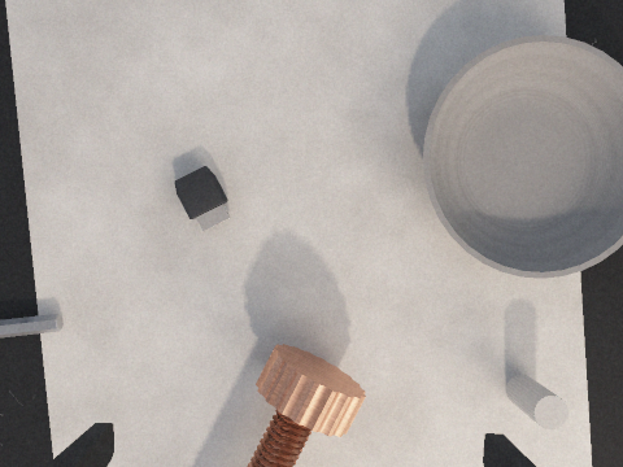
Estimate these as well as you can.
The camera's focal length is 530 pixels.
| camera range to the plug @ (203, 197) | 10 in |
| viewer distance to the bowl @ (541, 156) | 11 in |
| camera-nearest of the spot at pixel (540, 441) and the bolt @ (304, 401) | The bolt @ (304, 401) |
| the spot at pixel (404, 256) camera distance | 11 in |
